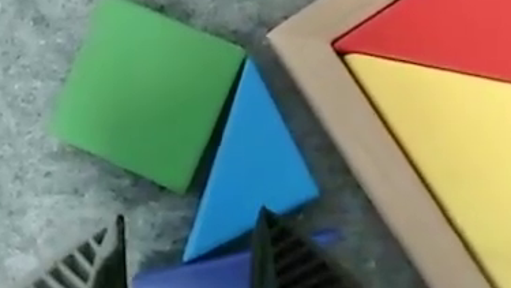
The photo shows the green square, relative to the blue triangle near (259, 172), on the left.
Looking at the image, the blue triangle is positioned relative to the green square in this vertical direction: down.
